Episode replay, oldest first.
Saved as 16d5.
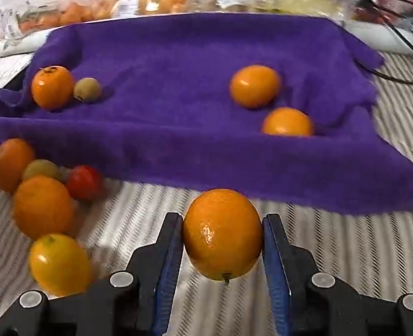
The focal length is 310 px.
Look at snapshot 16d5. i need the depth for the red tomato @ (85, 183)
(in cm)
18.1 centimeters, roughly.
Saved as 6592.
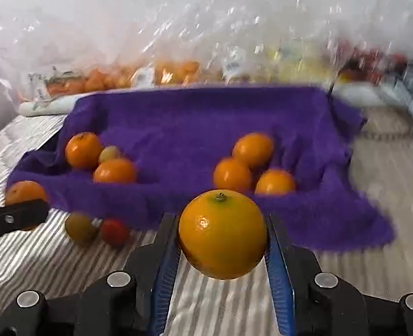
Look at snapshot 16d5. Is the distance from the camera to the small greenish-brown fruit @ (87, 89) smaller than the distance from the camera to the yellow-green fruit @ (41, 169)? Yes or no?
No.
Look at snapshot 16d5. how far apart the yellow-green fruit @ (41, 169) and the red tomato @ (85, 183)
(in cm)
Roughly 3.8 centimeters.
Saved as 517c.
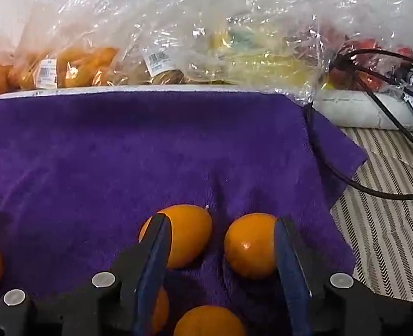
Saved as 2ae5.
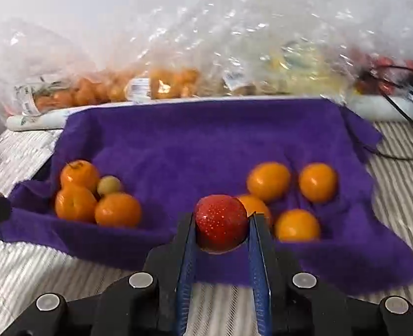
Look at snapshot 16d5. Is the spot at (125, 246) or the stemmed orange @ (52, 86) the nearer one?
I'd say the spot at (125, 246).
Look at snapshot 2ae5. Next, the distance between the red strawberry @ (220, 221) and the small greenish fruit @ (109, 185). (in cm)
Roughly 20.8 centimeters.
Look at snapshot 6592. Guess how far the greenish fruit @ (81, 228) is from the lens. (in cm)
24.3 centimeters.
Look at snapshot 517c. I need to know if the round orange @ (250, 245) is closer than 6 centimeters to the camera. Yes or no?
No.
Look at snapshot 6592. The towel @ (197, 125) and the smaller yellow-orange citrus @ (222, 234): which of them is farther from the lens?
The towel is farther.
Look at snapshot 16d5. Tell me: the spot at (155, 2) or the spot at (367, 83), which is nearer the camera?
The closer one is the spot at (367, 83).
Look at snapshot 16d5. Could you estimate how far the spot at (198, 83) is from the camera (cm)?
That's 26.8 centimeters.
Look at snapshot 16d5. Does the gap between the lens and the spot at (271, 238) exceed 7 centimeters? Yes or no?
Yes.
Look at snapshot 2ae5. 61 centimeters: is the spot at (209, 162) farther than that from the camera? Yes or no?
No.
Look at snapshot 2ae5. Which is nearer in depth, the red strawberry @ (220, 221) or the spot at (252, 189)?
the red strawberry @ (220, 221)
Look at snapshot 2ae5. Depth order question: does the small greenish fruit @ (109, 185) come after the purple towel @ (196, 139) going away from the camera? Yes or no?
No.
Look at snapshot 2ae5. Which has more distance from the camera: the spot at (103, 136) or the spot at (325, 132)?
That would be the spot at (103, 136).
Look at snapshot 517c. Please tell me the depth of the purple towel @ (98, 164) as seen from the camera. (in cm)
It's 23.3 centimeters away.
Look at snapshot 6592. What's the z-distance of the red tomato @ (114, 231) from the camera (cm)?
Estimated at 23.6 centimeters.
